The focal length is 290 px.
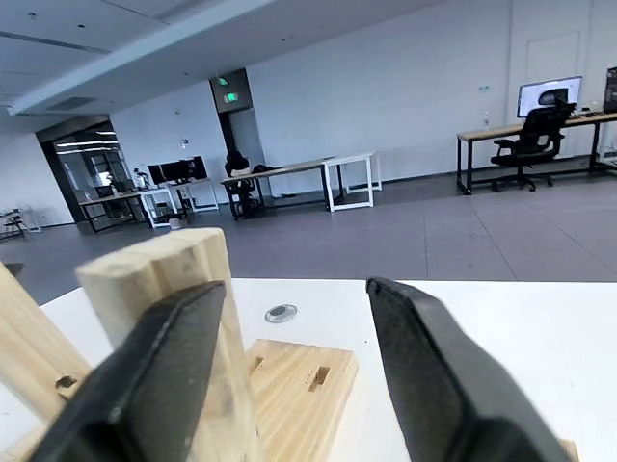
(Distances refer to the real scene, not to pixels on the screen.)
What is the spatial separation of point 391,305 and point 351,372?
0.222m

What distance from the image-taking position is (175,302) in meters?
0.074

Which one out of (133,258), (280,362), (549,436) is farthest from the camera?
(280,362)

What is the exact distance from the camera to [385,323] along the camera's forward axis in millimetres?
86

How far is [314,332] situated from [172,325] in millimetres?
339

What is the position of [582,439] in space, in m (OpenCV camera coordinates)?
(0.220, 0.146, 0.224)

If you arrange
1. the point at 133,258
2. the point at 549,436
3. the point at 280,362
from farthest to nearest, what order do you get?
the point at 280,362 > the point at 133,258 > the point at 549,436

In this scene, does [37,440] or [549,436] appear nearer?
[549,436]

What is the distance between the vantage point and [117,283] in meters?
0.079

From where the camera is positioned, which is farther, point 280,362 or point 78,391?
point 280,362

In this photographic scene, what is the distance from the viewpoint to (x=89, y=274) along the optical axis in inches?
3.25

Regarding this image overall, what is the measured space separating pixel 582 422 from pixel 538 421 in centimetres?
29.0

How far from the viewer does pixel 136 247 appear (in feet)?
0.312

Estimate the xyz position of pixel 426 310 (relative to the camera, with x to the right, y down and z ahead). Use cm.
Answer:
(2.9, 1.3, 6.9)

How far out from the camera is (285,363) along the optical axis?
29.5 cm

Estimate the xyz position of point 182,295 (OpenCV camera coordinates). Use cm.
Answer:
(-3.3, 1.1, 8.0)

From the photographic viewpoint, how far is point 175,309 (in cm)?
7.1

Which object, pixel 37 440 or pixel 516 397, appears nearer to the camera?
pixel 516 397

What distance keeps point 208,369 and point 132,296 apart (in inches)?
1.18

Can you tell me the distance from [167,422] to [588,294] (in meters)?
0.486

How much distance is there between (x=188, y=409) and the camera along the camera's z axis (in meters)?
0.072

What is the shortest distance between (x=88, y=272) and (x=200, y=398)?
48 millimetres

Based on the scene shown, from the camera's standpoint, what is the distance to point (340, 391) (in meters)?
0.253
